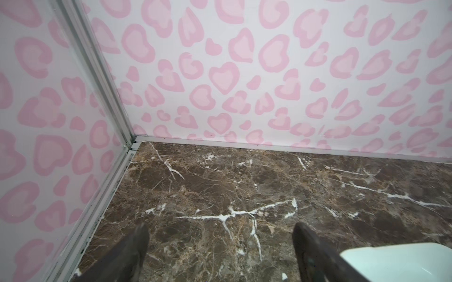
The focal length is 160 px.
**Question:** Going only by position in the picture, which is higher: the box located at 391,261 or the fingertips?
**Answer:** the fingertips

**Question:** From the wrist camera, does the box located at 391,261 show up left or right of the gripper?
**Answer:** right

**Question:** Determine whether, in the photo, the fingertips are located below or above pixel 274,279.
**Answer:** above

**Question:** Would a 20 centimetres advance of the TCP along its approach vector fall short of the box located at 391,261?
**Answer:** no

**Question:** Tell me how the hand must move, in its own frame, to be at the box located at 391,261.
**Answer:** right 32.4 centimetres, down 23.8 centimetres and forward 10.7 centimetres

